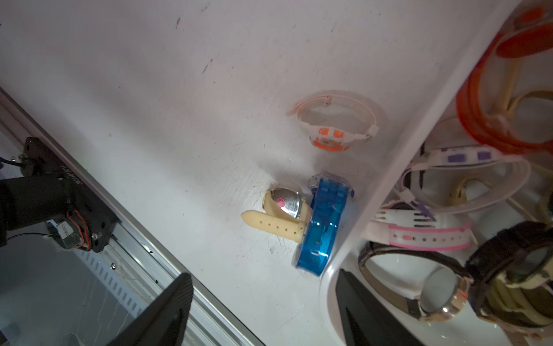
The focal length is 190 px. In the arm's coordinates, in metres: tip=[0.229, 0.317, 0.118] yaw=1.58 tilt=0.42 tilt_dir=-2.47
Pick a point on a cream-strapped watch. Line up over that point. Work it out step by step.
Cream-strapped watch: at (281, 216)
Where the gripper would land: (288, 233)
Error right in the picture ≈ -0.006 m
Error up in the picture ≈ 0.012 m
Picture right, in the arm's axes = (cos(yaw), sin(yaw)) = (cos(1.58), sin(1.58)) = (-0.009, 1.000)
Picture up, in the arm's axes = (-sin(yaw), cos(yaw)) = (-1.000, -0.009)
Move = error right × picture right + error up × picture up = -0.006 × (-0.009, 1.000) + 0.012 × (-1.000, -0.009) = (-0.012, -0.006) m
New position = tip + move = (0.229, 0.317) + (-0.012, -0.006) = (0.217, 0.311) m
Length of the move = √((-0.012)² + (-0.006)²) = 0.013 m
Already lined up (within 0.02 m)? 0.013 < 0.02, so yes
